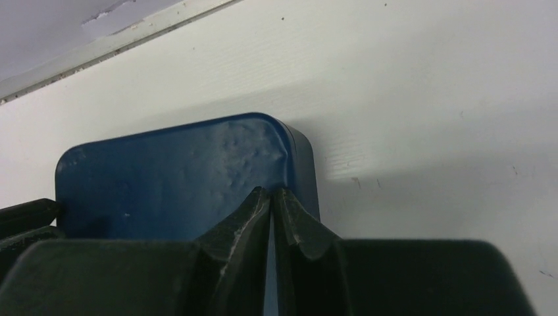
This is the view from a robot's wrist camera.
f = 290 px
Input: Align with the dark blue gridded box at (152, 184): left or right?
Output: Left.
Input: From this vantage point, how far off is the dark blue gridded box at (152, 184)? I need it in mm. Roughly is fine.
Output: About 180mm.
